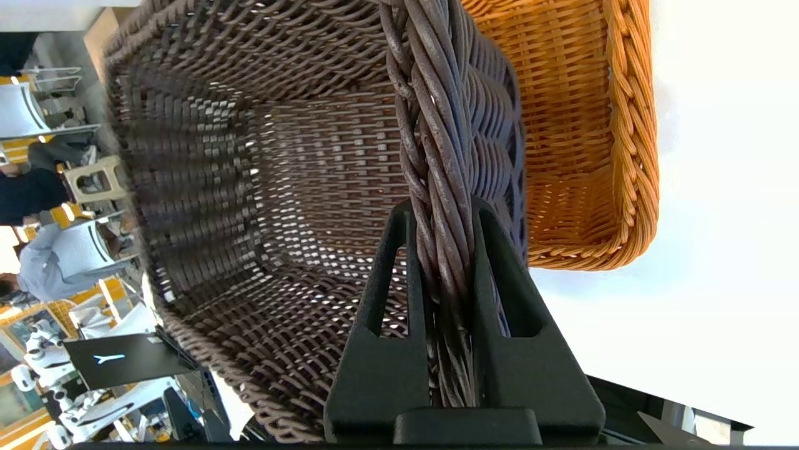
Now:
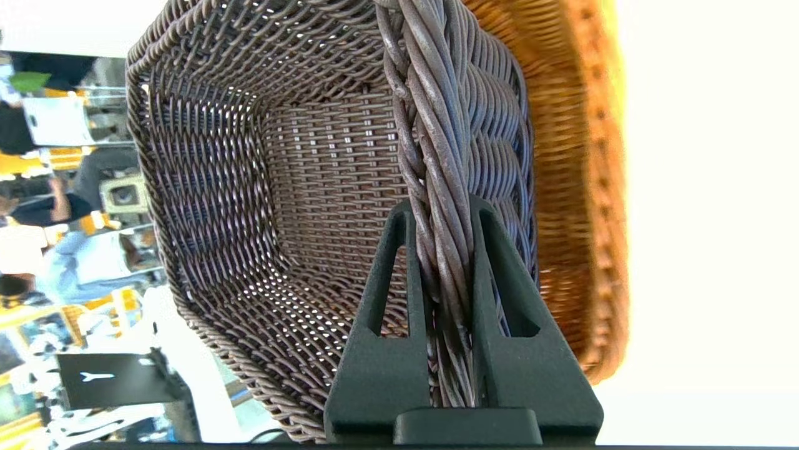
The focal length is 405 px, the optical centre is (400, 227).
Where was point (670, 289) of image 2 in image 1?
[675, 185]
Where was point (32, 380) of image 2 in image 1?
[33, 377]
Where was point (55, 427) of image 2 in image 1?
[66, 418]
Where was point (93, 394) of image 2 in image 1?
[107, 374]
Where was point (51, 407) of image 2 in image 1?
[59, 400]
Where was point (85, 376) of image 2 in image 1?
[98, 359]
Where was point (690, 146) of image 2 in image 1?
[691, 46]
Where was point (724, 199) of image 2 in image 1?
[723, 92]
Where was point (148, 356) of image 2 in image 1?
[154, 334]
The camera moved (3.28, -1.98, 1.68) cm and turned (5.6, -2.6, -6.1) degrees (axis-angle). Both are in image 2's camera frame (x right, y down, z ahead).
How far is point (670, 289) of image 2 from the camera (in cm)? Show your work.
In image 1: (675, 185)
Lens distortion: small
With the camera's turn undone = (675, 185) rotated by (-5.6, 2.6, 6.1) degrees = (703, 255)
Disparity in y = 255 - 289 = -34 px
Pixels from centre = 255 - 227 = 28 px
Depth = (focal length * move down - pixels from centre * move ahead) / disparity = (405 * (-1.98) - 28 * 1.68) / (-34) = (-801.9 - 47.04) / (-34) = -848.94 / (-34) = 25.0 cm
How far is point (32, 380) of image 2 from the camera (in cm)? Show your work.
In image 1: (33, 377)
Lens distortion: small
With the camera's turn undone = (33, 377) rotated by (-5.6, 2.6, 6.1) degrees = (37, 377)
Disparity in x = 37 - 32 = 5 px, too small to triangulate
Depth ≈ 378.4 cm
